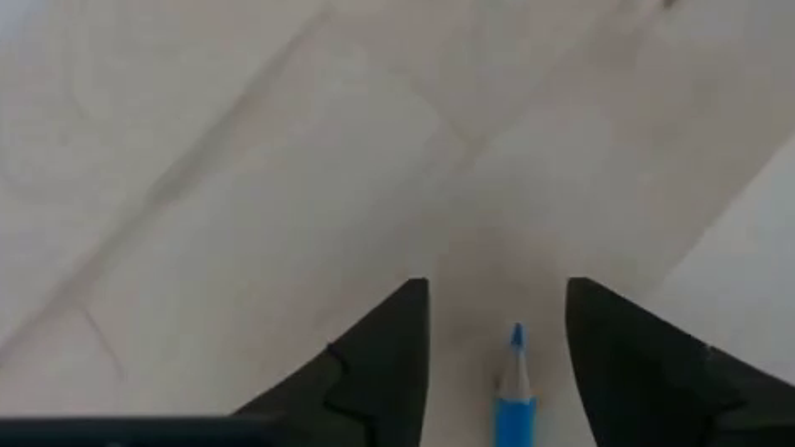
Query: Shift the hand to face the blue pen: how much over and up or down?
Options: right: 0.003m, down: 0.027m | right: 0.003m, up: 0.027m
Result: right: 0.003m, down: 0.027m
Query: Please tell me the depth of the blue pen as seen from the camera.
Options: 0.075m | 0.180m | 0.049m | 0.116m
Result: 0.116m
